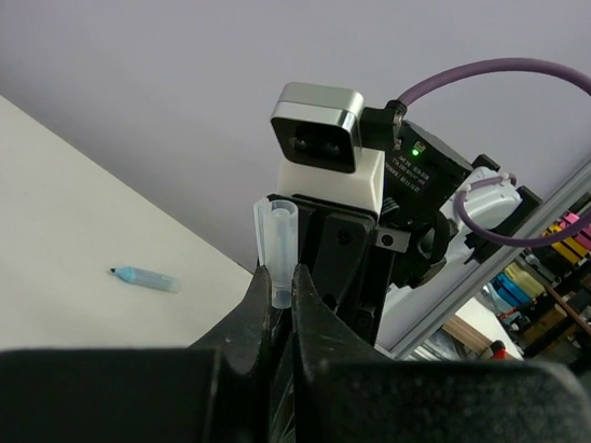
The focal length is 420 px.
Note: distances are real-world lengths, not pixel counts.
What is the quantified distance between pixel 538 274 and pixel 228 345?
5301mm

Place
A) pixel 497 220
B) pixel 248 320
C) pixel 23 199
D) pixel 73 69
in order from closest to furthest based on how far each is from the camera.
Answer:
pixel 248 320
pixel 497 220
pixel 23 199
pixel 73 69

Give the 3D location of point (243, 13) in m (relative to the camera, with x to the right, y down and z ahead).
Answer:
(-0.086, -0.342, 0.690)

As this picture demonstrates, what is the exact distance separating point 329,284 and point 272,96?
1.915 ft

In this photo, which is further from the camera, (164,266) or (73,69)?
(73,69)

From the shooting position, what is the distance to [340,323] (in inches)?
3.71

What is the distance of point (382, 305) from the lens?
0.23 meters

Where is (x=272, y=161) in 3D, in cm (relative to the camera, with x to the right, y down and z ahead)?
(-4.3, -11.0, 77.3)

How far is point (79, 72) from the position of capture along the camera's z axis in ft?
2.46

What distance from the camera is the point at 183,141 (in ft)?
2.54

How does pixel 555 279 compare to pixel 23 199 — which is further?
pixel 555 279

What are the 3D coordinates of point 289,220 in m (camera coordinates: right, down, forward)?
(-0.002, 0.000, 0.133)

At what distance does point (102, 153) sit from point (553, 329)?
453.6 centimetres

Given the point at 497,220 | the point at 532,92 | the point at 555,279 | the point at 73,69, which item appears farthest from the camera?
the point at 555,279

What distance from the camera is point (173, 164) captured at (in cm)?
79.2

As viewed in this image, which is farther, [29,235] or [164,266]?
[164,266]

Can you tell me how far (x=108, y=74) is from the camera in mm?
747

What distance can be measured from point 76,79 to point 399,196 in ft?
2.34

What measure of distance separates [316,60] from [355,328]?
576 mm

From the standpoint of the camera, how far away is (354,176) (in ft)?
0.73

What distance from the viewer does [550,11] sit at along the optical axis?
2.107 ft

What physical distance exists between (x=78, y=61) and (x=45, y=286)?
0.47 meters

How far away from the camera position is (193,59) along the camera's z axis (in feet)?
2.37
